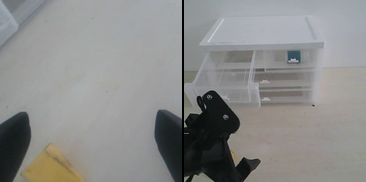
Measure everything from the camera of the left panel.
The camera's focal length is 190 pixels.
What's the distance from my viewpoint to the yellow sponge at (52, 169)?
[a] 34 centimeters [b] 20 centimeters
b

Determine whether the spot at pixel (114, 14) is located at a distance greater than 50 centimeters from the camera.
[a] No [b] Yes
a

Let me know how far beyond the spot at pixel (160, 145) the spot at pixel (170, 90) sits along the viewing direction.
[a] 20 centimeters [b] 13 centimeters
b

